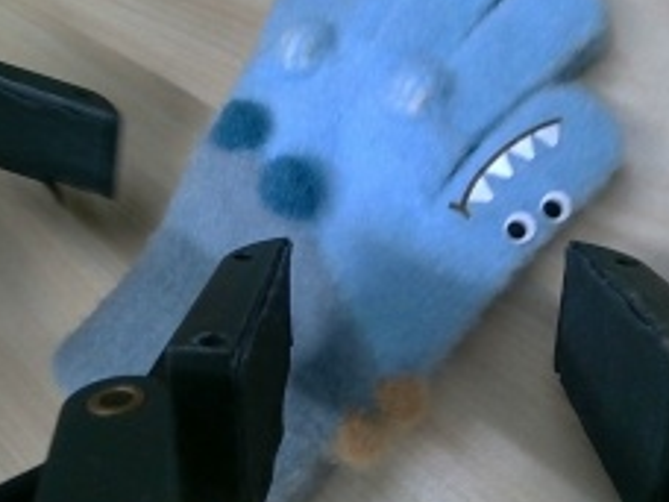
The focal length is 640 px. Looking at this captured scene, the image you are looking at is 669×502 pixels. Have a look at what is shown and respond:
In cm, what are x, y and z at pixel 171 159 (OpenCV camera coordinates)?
(-4.4, -2.5, 17.5)

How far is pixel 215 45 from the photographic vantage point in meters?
0.179

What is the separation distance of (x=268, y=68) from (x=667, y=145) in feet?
0.280

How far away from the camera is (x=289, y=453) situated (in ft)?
0.389

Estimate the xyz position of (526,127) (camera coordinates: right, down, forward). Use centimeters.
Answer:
(3.6, -2.3, 11.9)

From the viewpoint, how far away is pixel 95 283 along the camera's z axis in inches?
6.94

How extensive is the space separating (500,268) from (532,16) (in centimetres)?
5.3

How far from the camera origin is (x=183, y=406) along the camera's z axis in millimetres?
69

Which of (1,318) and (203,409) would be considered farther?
(1,318)

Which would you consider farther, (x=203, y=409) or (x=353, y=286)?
(x=353, y=286)

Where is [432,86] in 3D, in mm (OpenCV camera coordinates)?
(20, -33, 128)

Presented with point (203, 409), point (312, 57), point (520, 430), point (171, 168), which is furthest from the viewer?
point (171, 168)

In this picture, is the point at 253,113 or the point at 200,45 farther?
the point at 200,45

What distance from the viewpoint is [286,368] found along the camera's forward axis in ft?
0.333

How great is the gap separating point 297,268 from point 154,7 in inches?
4.48

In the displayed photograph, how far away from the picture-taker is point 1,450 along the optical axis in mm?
176

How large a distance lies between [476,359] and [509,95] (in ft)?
0.170

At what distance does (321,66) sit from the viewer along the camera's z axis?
0.463 ft

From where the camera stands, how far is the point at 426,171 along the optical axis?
124mm

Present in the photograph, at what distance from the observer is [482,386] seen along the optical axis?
0.393 ft

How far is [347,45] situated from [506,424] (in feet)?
0.282

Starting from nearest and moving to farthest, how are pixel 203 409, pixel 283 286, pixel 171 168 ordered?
pixel 203 409 < pixel 283 286 < pixel 171 168
